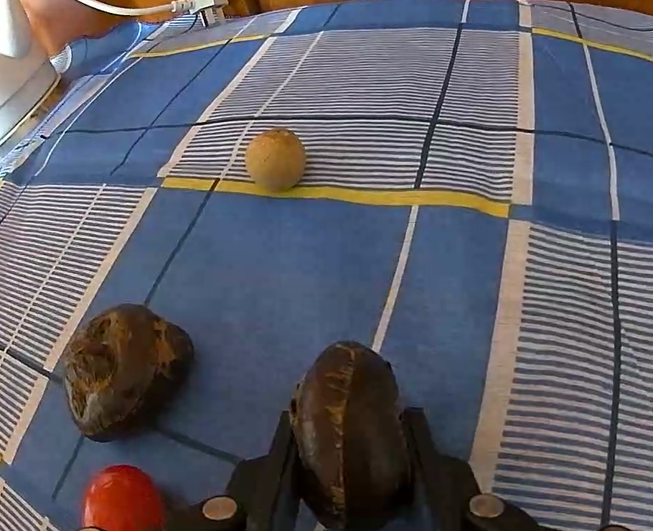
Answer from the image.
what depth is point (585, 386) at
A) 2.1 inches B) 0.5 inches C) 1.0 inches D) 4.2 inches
D) 4.2 inches
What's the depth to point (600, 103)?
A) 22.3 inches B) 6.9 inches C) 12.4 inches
B) 6.9 inches
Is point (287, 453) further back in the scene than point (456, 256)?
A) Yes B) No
B) No
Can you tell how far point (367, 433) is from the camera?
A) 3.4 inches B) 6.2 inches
A) 3.4 inches
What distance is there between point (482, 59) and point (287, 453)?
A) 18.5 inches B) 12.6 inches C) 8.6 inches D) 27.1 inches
C) 8.6 inches
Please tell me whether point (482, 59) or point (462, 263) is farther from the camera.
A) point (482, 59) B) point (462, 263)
A) point (482, 59)
